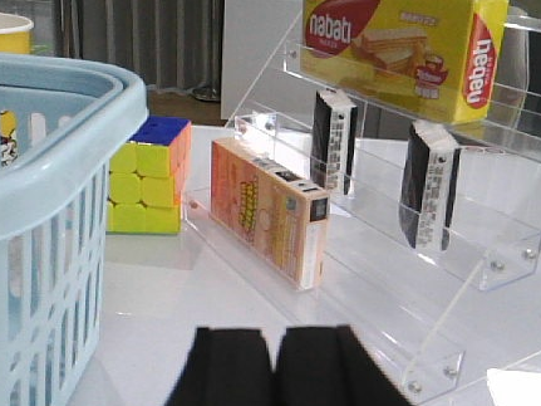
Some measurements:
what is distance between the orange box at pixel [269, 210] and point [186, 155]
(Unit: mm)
147 mm
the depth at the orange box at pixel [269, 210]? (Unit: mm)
510 mm
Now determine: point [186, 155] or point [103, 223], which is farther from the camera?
point [186, 155]
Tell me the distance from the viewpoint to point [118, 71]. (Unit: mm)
368 mm
